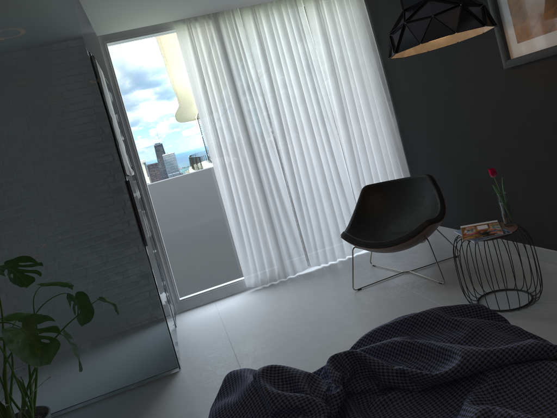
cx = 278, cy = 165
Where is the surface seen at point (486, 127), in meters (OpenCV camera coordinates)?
(1.50, -0.28, 3.48)

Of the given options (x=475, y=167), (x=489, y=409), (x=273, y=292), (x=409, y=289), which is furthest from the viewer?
(x=273, y=292)

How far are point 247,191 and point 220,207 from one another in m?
0.31

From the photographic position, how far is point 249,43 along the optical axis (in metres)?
4.37

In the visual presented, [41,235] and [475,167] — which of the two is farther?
[475,167]

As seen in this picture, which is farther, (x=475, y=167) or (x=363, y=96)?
(x=363, y=96)

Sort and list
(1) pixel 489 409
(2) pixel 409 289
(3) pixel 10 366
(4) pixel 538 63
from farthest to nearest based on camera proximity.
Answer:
(2) pixel 409 289, (4) pixel 538 63, (3) pixel 10 366, (1) pixel 489 409

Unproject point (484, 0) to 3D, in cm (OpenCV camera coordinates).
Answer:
(136, -109, 315)

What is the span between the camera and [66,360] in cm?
295

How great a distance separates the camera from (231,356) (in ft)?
10.2

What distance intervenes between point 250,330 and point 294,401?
2308mm

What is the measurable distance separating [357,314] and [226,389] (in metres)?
1.90

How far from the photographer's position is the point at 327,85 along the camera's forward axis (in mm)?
4535

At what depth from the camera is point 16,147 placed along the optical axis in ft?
9.45

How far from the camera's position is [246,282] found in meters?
4.35

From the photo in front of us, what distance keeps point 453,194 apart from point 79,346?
308 cm

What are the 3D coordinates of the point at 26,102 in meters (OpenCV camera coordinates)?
(-1.52, -0.38, 2.89)

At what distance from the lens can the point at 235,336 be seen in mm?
3424

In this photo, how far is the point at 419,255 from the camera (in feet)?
13.5

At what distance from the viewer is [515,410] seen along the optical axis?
43.5 inches

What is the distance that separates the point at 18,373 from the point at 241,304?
1723 mm

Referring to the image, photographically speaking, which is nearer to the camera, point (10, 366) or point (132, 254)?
point (10, 366)

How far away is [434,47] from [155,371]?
2717mm
